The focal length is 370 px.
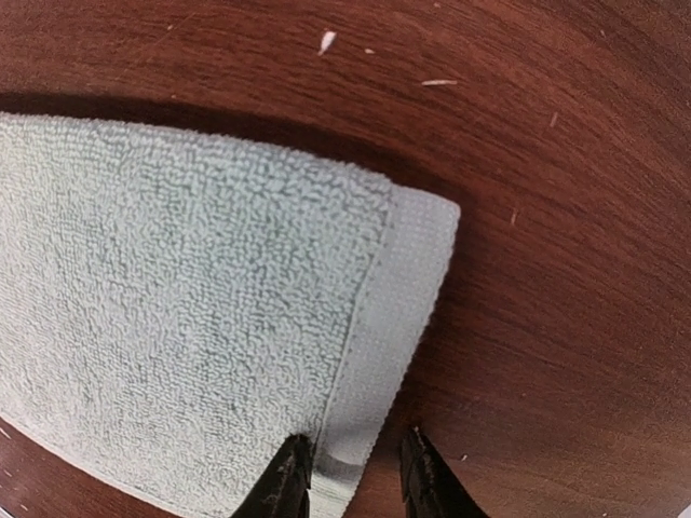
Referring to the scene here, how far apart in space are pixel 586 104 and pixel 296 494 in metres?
0.112

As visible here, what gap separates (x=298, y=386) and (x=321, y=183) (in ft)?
0.157

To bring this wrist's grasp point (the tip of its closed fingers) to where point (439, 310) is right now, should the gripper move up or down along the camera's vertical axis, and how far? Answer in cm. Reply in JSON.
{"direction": "up", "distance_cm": 4.3}

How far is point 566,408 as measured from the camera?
8.6 centimetres

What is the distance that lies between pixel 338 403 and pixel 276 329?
2.4 centimetres

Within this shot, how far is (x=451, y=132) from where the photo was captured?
68 millimetres

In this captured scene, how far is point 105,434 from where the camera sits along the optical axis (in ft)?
0.314

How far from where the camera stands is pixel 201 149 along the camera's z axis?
68 mm

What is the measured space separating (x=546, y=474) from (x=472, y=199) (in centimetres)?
9.6

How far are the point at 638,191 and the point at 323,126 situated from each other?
74 millimetres

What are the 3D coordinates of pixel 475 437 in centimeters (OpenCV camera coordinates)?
(3.5, 5.1, 9.0)

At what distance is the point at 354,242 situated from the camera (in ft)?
0.236

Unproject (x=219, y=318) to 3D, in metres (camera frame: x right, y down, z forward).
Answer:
(-0.030, 0.014, 0.079)

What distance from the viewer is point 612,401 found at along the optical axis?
0.085 metres

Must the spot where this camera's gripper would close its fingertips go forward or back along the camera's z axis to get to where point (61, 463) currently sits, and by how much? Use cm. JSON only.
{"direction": "forward", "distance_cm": 2.4}

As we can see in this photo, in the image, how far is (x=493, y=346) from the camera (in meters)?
0.081

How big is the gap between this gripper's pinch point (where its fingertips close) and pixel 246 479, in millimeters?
37

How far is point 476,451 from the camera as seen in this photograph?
0.300 ft

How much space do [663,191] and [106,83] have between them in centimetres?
13.8

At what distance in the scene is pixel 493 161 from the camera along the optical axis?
69mm

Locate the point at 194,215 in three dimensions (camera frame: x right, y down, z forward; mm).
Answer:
(-33, -9, 71)

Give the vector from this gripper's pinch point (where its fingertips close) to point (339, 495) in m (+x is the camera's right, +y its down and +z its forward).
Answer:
(-0.005, 0.018, 0.003)
